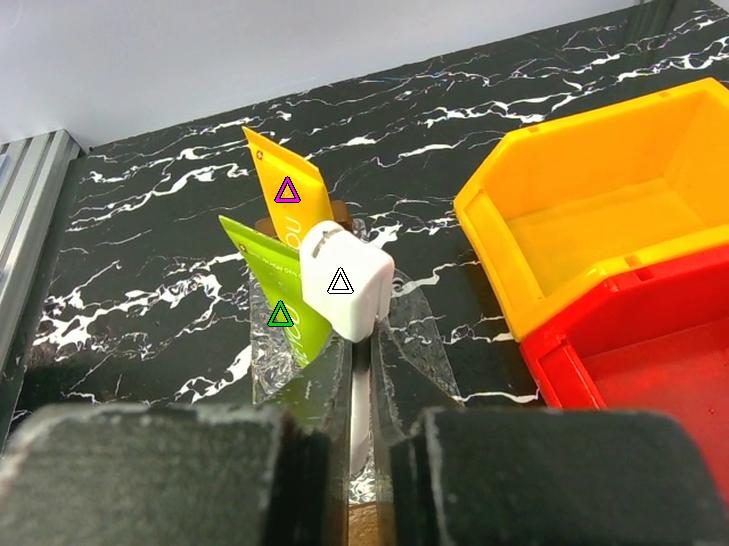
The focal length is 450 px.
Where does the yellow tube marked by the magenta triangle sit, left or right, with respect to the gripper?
left

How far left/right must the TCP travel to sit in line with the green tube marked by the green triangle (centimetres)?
left: 3.6 cm

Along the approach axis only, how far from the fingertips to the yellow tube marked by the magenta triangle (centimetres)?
7.1 cm

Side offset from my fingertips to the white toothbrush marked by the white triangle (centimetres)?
left: 0.5 cm

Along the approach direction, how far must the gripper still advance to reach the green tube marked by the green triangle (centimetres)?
2.9 cm

